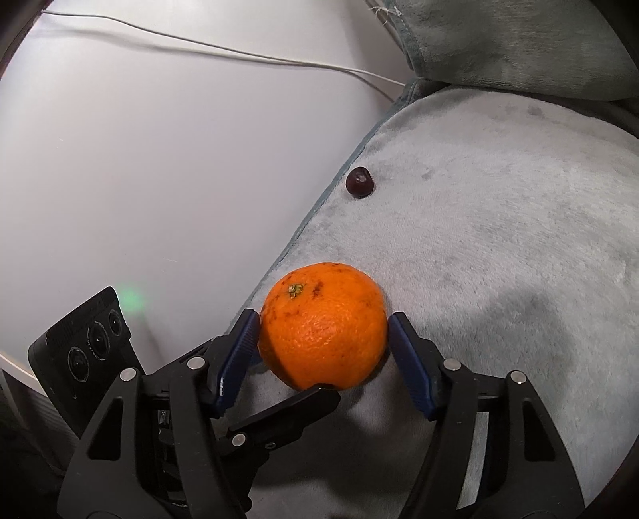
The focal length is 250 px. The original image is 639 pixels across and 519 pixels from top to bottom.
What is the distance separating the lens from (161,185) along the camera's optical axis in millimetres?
159

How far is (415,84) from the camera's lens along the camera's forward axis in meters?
0.19

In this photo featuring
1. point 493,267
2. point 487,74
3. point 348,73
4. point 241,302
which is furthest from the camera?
point 241,302

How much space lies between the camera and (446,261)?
0.414ft

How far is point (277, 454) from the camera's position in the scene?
126mm

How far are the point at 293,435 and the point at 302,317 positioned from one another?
54 millimetres

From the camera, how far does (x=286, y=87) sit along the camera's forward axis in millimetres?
175

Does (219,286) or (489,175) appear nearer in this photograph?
(489,175)

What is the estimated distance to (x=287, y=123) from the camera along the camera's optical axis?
0.628 ft

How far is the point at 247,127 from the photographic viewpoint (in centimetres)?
17.6

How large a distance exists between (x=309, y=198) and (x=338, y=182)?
0.107ft

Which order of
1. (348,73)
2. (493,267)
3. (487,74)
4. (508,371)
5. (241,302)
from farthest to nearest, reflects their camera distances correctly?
(241,302) → (348,73) → (487,74) → (493,267) → (508,371)

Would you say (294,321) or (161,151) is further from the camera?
(161,151)

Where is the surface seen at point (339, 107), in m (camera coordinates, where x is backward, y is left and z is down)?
(-0.206, -0.018, -0.138)

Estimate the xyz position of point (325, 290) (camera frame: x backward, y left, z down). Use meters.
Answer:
(-0.113, -0.002, 0.018)

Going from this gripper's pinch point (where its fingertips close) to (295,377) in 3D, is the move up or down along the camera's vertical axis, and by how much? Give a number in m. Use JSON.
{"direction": "down", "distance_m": 0.022}

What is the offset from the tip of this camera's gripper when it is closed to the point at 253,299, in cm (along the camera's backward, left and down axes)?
(-9.2, 6.4, 0.8)

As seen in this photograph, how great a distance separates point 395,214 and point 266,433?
152 millimetres

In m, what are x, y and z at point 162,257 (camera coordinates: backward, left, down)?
(-0.182, 0.138, 0.005)

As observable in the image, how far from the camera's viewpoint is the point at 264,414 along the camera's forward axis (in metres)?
0.09

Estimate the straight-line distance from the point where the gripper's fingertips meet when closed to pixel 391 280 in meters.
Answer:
0.05

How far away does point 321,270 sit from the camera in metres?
0.13

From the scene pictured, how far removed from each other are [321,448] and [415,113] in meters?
0.27

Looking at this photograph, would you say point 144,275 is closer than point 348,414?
No

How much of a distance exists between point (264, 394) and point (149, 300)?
137mm

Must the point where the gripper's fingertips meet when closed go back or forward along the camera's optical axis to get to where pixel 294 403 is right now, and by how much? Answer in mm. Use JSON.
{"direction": "back", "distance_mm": 40}

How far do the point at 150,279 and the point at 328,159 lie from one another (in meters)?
0.20
